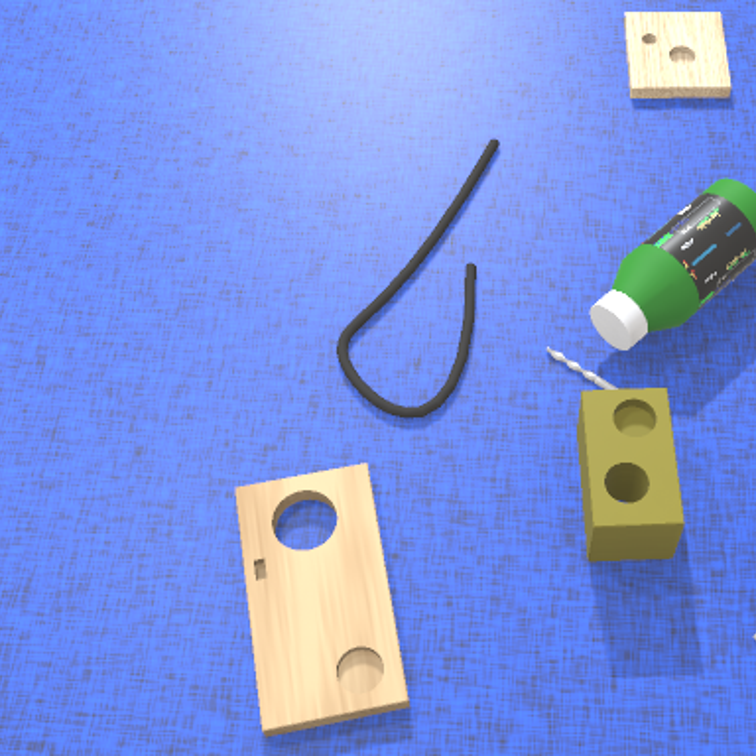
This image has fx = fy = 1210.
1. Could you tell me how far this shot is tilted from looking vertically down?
30°
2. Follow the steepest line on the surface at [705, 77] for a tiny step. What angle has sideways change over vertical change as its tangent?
87°
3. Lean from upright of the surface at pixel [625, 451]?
89°
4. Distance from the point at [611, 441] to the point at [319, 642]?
168 millimetres
